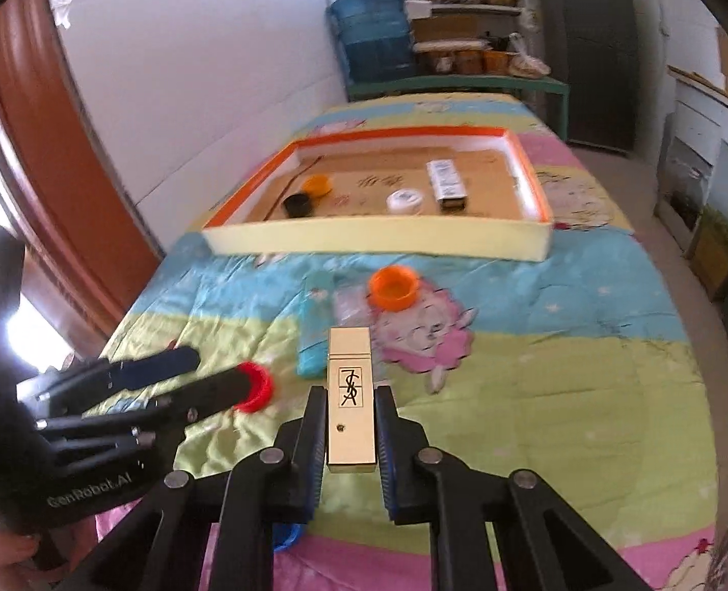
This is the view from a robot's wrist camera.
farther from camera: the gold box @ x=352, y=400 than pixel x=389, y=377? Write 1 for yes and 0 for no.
0
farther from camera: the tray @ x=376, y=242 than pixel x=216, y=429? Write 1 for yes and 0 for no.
1
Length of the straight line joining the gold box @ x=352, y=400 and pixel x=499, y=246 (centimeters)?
Around 15.7 centimeters, point to point.
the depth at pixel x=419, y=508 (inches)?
It's 2.4 inches away.
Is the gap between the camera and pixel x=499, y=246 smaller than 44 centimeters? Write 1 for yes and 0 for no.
1
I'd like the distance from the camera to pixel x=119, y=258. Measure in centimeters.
The camera is 26.5 centimeters from pixel x=119, y=258.
